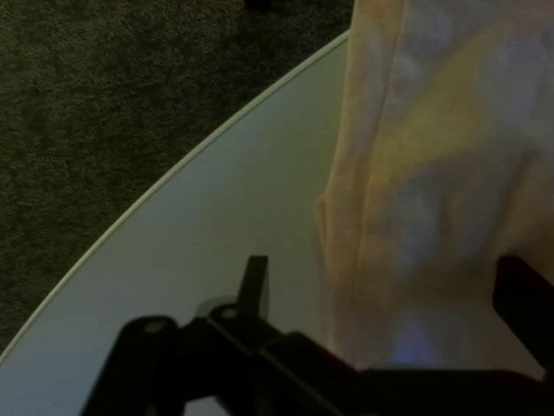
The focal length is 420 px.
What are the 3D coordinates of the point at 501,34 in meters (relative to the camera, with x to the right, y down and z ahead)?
(0.076, -0.059, 0.140)

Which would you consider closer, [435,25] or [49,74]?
[435,25]

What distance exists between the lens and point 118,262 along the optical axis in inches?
7.47

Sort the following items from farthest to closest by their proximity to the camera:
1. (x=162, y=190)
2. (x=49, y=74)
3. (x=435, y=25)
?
(x=49, y=74)
(x=162, y=190)
(x=435, y=25)

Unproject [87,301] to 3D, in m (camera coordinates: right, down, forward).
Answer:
(-0.085, 0.042, 0.196)

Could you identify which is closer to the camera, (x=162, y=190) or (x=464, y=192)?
(x=464, y=192)

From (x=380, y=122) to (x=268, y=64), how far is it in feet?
2.342

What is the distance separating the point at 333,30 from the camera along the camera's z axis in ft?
2.590

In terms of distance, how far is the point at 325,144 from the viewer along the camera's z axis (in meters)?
0.166

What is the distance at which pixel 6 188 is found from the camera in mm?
948

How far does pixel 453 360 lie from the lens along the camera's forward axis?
6.51 inches

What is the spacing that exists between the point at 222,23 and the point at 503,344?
0.786 meters

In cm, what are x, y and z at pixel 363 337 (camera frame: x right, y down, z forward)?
(3.4, 5.1, 16.3)

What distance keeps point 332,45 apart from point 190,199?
0.271 feet

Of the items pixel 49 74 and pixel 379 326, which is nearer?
pixel 379 326

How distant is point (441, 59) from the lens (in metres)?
0.146

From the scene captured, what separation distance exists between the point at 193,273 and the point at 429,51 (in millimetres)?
129

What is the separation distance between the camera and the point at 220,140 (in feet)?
0.560

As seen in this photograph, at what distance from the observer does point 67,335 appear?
202 millimetres

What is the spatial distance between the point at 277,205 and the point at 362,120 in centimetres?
4.9

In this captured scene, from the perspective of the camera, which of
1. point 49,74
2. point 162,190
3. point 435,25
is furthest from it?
point 49,74

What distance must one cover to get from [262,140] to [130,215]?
6.6cm

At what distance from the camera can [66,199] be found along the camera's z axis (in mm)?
942
